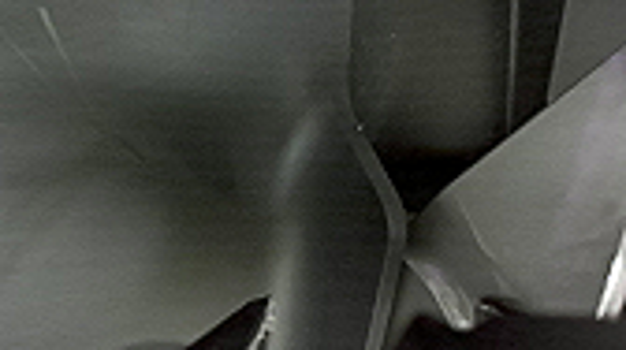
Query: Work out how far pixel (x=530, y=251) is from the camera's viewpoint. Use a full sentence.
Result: The image puts pixel (x=530, y=251) at a depth of 0.124 m.
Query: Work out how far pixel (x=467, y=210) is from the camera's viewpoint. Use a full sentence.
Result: The image puts pixel (x=467, y=210) at a depth of 0.140 m.
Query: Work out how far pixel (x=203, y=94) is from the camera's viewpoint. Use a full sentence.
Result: The image puts pixel (x=203, y=94) at a depth of 0.136 m.
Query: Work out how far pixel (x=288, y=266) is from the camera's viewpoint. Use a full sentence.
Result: The image puts pixel (x=288, y=266) at a depth of 0.170 m.
